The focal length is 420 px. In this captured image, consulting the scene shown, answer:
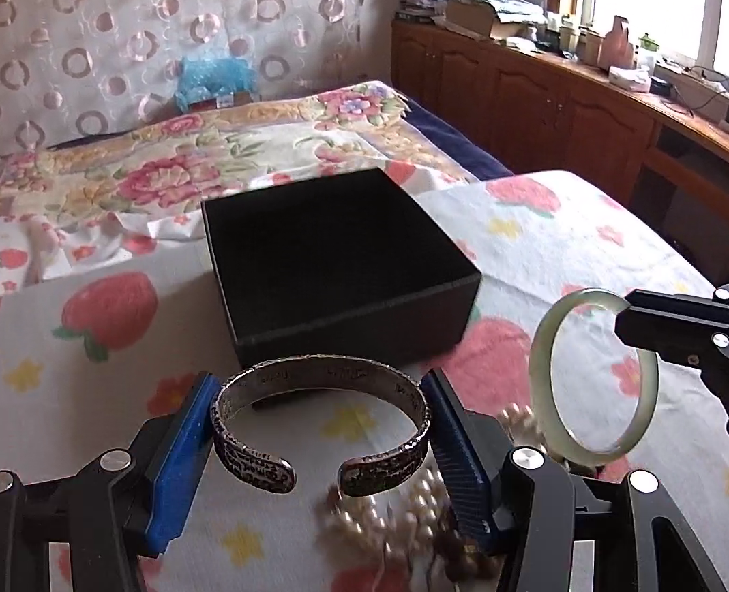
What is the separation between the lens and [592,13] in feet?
4.763

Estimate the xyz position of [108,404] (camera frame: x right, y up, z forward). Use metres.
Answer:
(-0.144, -0.065, 0.201)

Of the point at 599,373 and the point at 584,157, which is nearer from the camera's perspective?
the point at 599,373

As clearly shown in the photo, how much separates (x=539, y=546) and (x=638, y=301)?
137mm

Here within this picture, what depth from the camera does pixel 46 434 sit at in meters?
0.180

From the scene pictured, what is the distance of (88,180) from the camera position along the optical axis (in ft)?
3.099

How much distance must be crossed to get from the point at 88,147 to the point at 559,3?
6.651 feet

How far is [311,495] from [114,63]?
2.027 meters

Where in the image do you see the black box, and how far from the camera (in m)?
(356, 313), 0.186 m

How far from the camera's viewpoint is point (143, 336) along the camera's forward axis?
0.240 m

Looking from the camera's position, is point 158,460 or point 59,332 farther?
point 59,332

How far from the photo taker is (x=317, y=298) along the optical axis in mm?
271

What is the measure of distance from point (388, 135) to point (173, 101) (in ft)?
4.007

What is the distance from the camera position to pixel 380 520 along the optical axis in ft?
0.554

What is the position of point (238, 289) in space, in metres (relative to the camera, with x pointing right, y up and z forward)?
(-0.083, 0.004, 0.270)

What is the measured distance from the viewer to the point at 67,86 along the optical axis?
1.383m

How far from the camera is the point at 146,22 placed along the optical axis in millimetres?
1403

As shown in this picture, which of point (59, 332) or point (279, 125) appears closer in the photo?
point (59, 332)
